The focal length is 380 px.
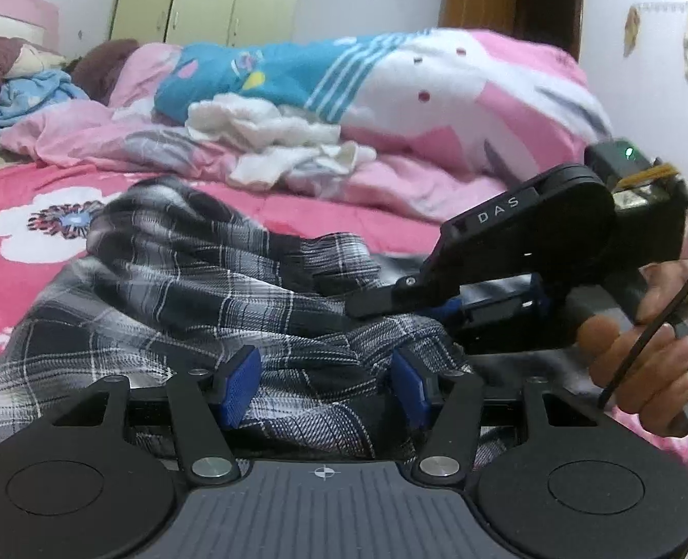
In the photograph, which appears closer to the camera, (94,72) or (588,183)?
(588,183)

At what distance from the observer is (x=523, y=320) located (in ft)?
0.662

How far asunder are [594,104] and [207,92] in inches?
34.45

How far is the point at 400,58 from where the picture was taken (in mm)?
654

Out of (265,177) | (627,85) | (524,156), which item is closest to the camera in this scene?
(265,177)

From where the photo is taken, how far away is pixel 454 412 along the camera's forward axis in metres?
0.079

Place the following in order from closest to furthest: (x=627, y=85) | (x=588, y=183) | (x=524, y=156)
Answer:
(x=588, y=183) < (x=524, y=156) < (x=627, y=85)

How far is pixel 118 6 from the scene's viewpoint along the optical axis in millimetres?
1450

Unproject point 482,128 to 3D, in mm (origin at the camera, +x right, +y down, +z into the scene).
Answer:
(268, -285, 660)

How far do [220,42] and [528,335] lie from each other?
6.993ft

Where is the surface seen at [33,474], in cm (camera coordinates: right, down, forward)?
(-5.5, 3.6, 4.5)

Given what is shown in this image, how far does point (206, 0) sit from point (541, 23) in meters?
2.227

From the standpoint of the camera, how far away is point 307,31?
83.31 inches

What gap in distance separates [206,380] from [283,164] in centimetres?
54.0

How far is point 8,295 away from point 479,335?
1.009 ft

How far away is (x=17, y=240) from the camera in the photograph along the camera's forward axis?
26.7 cm

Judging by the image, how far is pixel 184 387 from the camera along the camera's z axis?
8.7 centimetres

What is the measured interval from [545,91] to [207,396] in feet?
2.641

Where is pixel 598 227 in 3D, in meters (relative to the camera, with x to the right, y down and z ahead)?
(0.117, -0.022, 0.146)

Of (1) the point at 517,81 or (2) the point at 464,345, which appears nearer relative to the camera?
(2) the point at 464,345

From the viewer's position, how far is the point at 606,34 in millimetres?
1481

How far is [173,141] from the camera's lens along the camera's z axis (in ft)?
1.924

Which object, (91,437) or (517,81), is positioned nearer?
(91,437)
